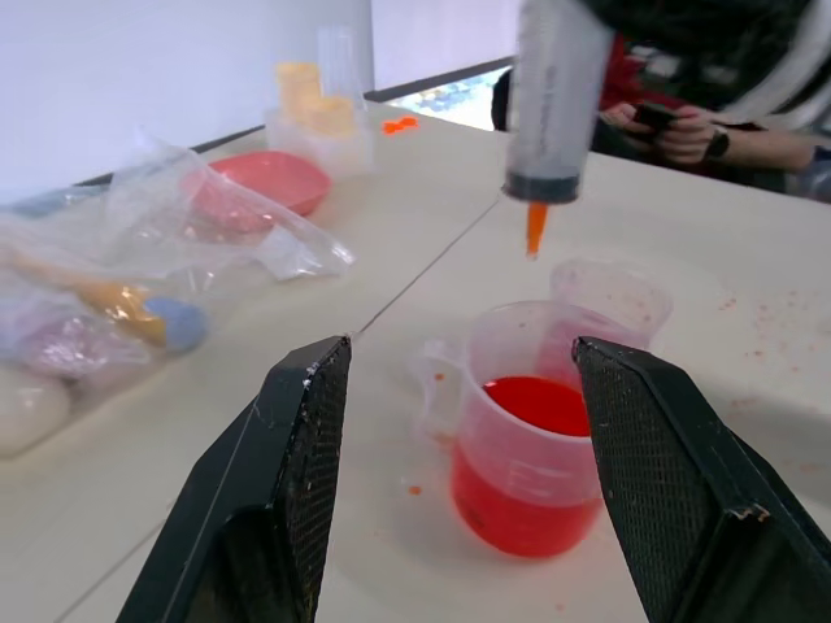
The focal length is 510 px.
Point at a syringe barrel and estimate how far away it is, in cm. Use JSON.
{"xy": [564, 46], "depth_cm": 20.6}
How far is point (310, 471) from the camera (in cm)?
7.0
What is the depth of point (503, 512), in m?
0.24
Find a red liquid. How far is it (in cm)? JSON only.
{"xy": [521, 528], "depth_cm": 24.6}
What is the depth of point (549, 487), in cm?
22.4
